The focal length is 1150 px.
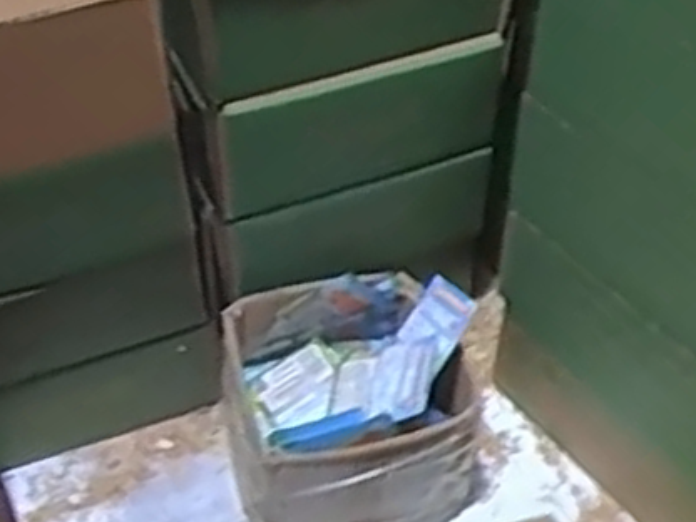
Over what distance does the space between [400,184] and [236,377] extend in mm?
168

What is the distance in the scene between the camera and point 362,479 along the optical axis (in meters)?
0.702

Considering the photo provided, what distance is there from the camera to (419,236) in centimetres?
80.2

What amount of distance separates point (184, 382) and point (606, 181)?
32.5 centimetres

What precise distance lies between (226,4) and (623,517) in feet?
1.415

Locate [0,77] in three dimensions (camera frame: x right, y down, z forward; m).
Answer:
(-0.170, -0.090, 0.556)

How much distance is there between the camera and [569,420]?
0.778m

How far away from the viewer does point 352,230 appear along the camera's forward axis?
77.3 centimetres

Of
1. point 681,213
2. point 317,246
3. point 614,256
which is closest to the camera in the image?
point 681,213

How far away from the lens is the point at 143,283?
707 mm

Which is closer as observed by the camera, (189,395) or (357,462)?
(357,462)

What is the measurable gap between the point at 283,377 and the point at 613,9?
332 mm

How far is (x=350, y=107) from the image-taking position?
2.301ft

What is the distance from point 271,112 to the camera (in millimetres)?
675

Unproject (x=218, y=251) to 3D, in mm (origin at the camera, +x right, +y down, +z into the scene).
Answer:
(-83, -6, 734)

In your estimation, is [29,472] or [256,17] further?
[29,472]

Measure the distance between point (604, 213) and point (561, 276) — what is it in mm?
73

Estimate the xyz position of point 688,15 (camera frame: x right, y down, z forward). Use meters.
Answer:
(0.161, -0.116, 0.545)

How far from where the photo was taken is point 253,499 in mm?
694

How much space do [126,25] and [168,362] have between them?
281 millimetres

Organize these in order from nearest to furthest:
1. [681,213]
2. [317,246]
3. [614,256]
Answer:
[681,213] < [614,256] < [317,246]

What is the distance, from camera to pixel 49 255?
65.0 centimetres

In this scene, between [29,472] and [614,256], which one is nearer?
[614,256]
